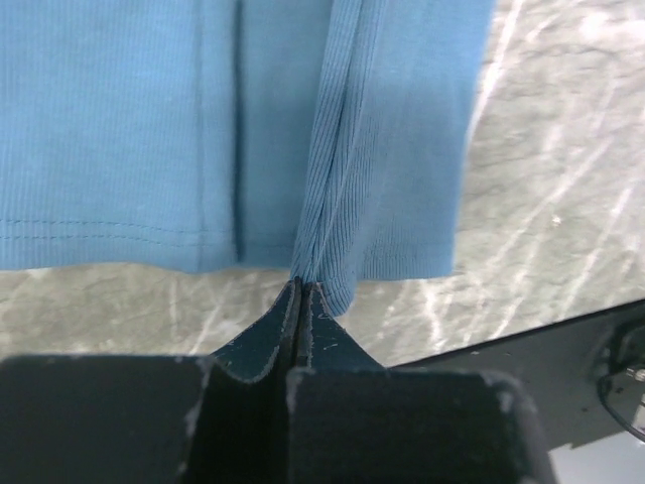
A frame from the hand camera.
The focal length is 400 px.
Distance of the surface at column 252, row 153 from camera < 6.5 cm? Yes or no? no
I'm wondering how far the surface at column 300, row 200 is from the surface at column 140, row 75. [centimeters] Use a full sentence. The straight-line distance between the surface at column 140, row 75 and the surface at column 300, row 200 is 7.5 cm.
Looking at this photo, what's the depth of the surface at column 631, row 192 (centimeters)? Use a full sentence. The range from the camera to the surface at column 631, row 192 is 23.9 cm.
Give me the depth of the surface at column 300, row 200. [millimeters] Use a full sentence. Relative to the camera, the surface at column 300, row 200 sits at a depth of 169 mm.
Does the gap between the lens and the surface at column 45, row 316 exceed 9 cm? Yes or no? yes
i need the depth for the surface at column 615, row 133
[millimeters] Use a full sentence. Relative to the camera, the surface at column 615, row 133 sits at a depth of 219 mm.
